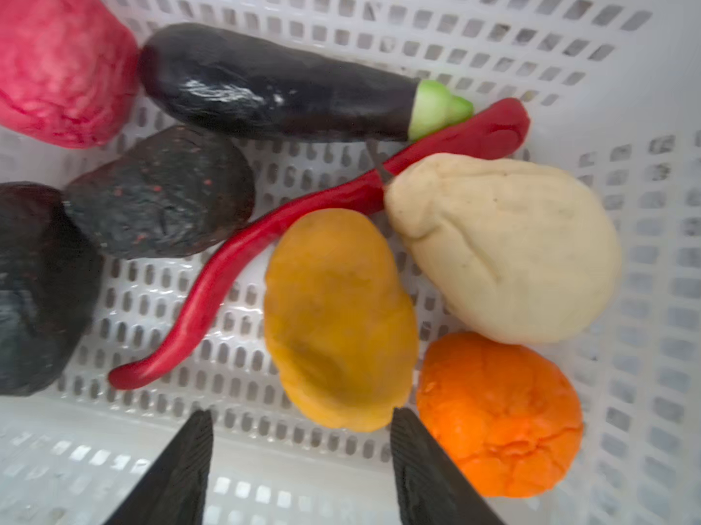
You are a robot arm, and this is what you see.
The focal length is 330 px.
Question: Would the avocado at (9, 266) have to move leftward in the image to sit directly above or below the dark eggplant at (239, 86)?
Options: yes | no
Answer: no

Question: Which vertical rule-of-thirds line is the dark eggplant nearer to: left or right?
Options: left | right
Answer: left

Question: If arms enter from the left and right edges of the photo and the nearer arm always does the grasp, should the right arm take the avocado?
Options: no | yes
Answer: no

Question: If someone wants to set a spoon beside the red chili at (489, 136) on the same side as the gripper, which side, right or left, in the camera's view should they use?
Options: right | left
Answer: left

